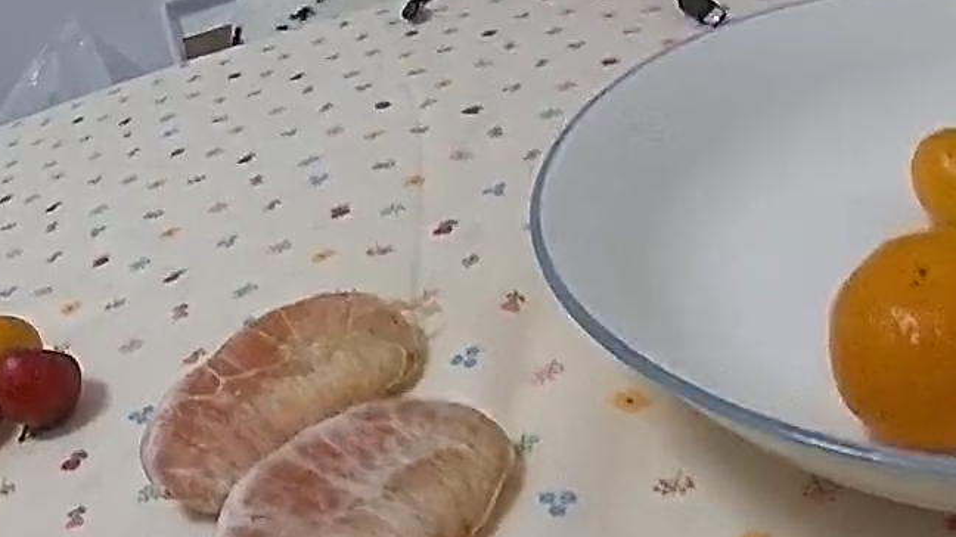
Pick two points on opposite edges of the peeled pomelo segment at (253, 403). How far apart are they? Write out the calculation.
Physical span ~ 7.3 cm
Edge pixels: (147, 474), (402, 306)
Span in the image = sqrt((402 - 147)**2 + (474 - 306)**2) = 305 px
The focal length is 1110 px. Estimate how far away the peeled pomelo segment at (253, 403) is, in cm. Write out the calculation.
Depth = focal length * physical span / span in the image = 1110 * 7.3 / 305 = 26.6 cm
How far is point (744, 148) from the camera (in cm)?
26.3
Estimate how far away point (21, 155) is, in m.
0.53
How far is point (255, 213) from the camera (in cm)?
37.1
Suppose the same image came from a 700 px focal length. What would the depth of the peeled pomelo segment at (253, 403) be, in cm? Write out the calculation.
Depth = focal length * physical span / span in the image = 700 * 7.3 / 305 = 16.8 cm
